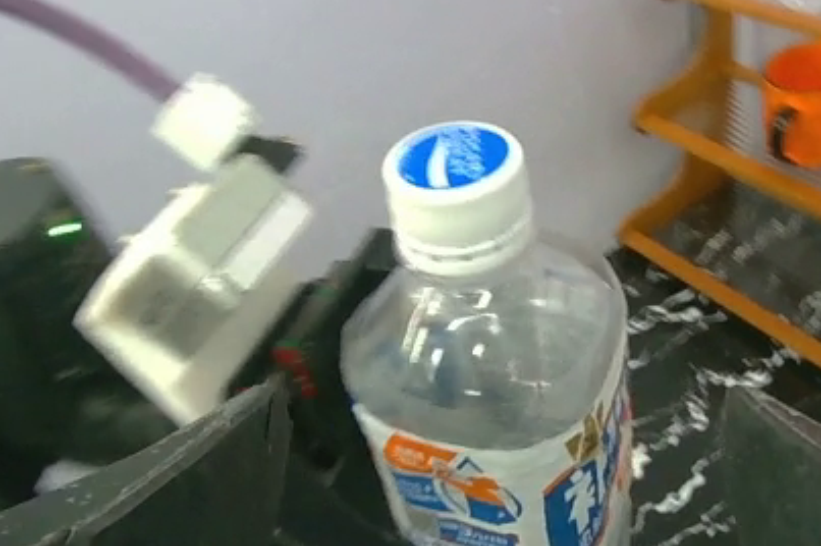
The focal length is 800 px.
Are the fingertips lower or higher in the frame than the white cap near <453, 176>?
The fingertips are lower in the frame.
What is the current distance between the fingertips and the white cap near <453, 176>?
The white cap near <453, 176> lies roughly 4.8 cm from the fingertips.
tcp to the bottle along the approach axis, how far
In the pointing direction, the distance still to close between the jaws and the bottle is 2.6 cm.
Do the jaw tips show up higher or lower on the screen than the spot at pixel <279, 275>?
The jaw tips are lower in the picture.
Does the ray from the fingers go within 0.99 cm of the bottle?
no
